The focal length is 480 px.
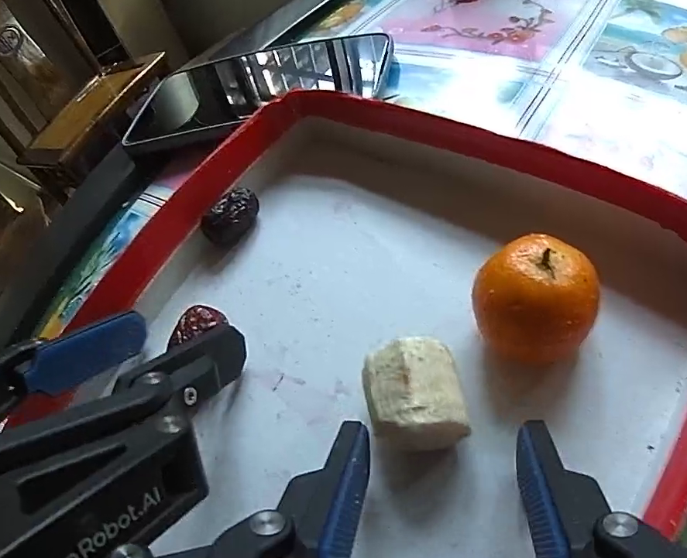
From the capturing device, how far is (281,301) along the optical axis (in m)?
0.178

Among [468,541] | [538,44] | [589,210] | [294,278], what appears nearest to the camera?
[468,541]

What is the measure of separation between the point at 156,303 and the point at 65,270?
0.099 m

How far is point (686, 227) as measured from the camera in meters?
0.118

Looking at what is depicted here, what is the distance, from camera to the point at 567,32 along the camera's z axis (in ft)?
0.777

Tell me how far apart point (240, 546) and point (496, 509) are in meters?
0.076

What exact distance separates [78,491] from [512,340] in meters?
0.110

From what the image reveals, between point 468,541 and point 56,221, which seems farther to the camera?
point 56,221

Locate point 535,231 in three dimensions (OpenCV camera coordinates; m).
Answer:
(0.067, -0.018, 0.157)

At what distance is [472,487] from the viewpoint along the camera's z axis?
0.120 meters

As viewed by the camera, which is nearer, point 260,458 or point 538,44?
point 260,458

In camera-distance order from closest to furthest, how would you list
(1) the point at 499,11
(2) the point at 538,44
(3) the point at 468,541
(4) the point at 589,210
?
(3) the point at 468,541, (4) the point at 589,210, (2) the point at 538,44, (1) the point at 499,11

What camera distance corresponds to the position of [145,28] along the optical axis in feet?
4.841

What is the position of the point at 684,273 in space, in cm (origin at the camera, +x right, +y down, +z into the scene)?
(10.8, -0.4, 12.5)

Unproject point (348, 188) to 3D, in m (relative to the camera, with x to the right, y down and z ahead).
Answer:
(0.001, -0.038, 0.200)

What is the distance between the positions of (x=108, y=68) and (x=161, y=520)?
1.658 meters

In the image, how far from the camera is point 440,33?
10.52 inches

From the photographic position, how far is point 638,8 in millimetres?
239

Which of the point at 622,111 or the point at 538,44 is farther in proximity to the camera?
the point at 538,44

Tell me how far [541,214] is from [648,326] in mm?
54

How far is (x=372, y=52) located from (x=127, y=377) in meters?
0.218

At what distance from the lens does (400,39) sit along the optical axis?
27.6 cm

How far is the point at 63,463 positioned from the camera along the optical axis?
77mm
